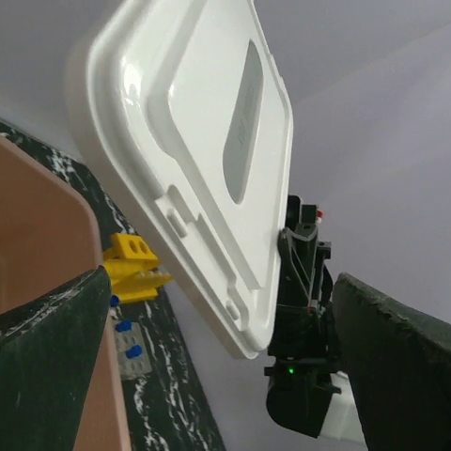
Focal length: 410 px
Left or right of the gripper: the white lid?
left
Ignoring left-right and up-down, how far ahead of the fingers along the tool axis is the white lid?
0.076 metres
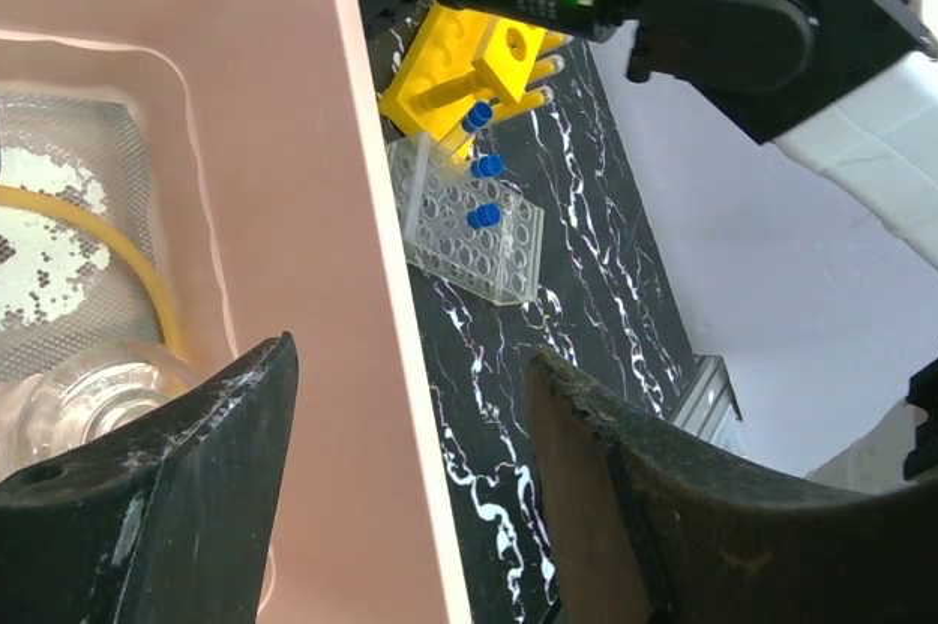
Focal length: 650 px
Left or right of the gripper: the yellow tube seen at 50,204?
left
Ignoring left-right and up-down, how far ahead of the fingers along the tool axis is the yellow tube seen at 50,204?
0.107 metres
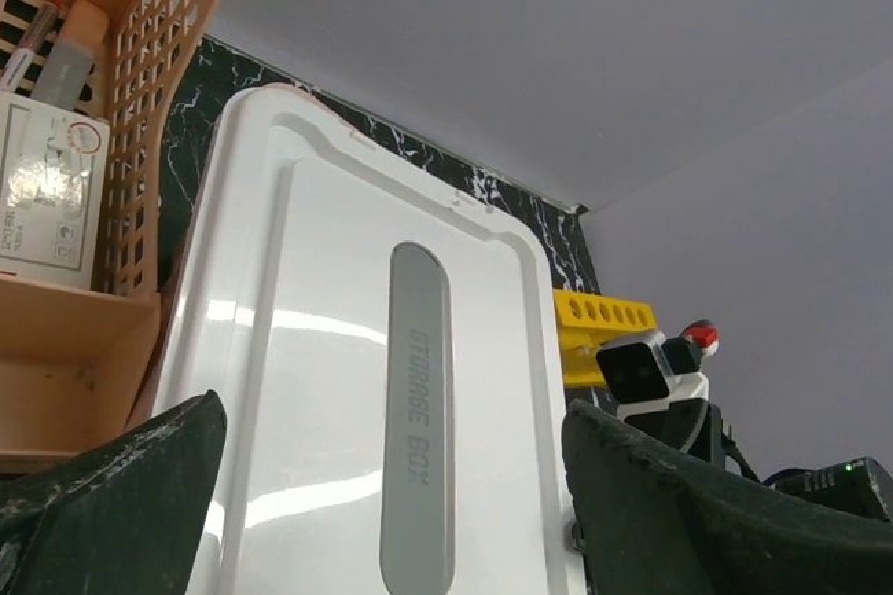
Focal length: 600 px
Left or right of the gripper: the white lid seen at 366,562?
left
